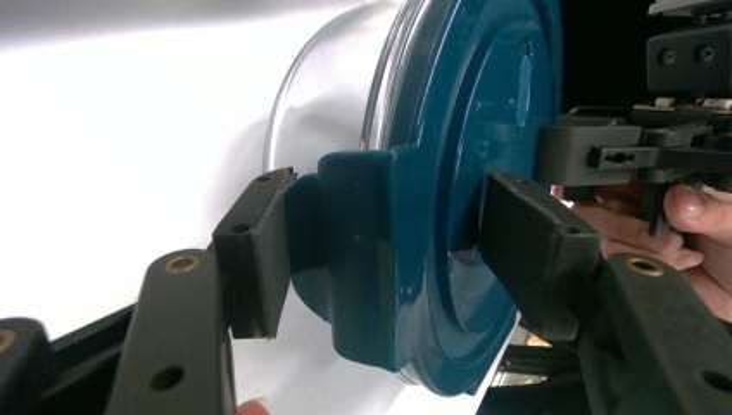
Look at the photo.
Relative to the camera, the spot at pixel <163, 114> sits at a depth of 5.4 inches.
Measured from the camera, the spot at pixel <418, 279> is 3.7 inches away.
The spot at pixel <415, 19> is at a depth of 3.7 inches.
In this image, the depth of the spot at pixel <684, 76> is roughly 7.5 inches.
The offset in depth of the spot at pixel <677, 59> relative to the spot at pixel <437, 315> is 3.3 inches.
Looking through the camera, the spot at pixel <681, 40> is about 7.4 inches away.
